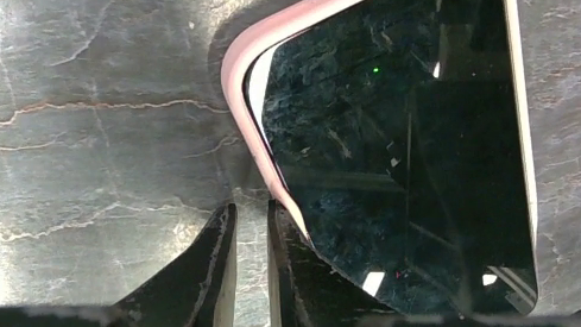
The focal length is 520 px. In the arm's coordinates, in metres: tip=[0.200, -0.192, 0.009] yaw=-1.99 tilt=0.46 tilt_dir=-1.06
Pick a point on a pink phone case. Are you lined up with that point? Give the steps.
Pink phone case: pixel (279, 26)
Going straight down, the gripper lands at: (248, 209)
Gap right in the image ~ 0.006 m
Gap up in the image ~ 0.055 m
Image right, in the arm's axes = (cos(yaw), sin(yaw)) = (cos(-1.99), sin(-1.99)) = (-0.407, -0.913)
Image up, in the arm's axes = (-sin(yaw), cos(yaw)) = (0.913, -0.407)
Move = gap right * image right + gap up * image up = 0.006 * (-0.407, -0.913) + 0.055 * (0.913, -0.407) = (0.048, -0.028) m
Target = tip + move = (0.200, -0.192) + (0.048, -0.028) = (0.248, -0.220) m
Length of the move = sqrt(0.048**2 + (-0.028)**2) = 0.056 m
Lined up (within 0.02 m)? 0.056 >= 0.02, so no
